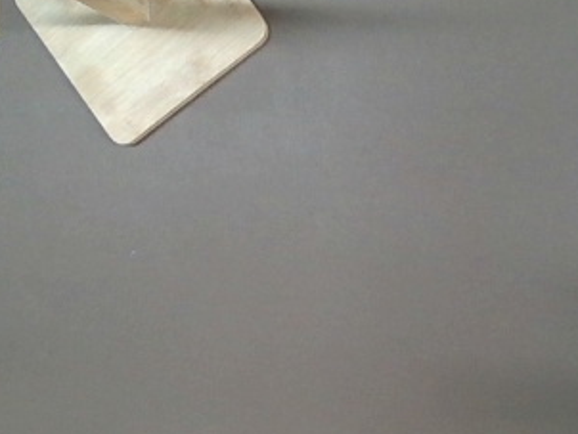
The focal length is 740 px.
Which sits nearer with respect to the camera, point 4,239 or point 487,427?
point 487,427

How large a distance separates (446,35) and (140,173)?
10.86 inches

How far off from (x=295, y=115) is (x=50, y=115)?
0.695 feet

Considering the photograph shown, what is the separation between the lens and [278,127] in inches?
24.37

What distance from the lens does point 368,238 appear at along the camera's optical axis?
60.9cm

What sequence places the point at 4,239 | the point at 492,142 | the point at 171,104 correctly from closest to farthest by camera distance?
the point at 492,142
the point at 171,104
the point at 4,239

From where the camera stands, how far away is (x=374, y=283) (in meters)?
0.610

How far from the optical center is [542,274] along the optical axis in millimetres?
585

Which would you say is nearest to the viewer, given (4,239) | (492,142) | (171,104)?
(492,142)

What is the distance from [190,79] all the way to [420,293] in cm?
25.6

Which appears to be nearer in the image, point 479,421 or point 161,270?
point 479,421

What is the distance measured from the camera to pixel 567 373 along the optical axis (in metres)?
0.583

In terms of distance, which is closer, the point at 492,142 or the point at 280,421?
the point at 492,142

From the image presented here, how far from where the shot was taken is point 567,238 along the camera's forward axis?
580 mm

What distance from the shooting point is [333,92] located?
610 millimetres

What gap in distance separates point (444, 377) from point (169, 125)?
1.022 ft

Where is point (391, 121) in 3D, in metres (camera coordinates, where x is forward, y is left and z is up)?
(0.602, -0.083, 0.076)

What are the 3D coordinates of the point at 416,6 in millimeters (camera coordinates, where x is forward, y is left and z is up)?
(595, -101, 165)

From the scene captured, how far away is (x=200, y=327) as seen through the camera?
0.639 metres

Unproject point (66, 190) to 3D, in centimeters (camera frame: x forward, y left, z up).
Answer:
(65.6, 19.1, 2.2)

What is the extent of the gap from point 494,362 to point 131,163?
34.7cm

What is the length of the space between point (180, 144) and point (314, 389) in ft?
0.771

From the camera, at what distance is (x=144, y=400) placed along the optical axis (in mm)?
651
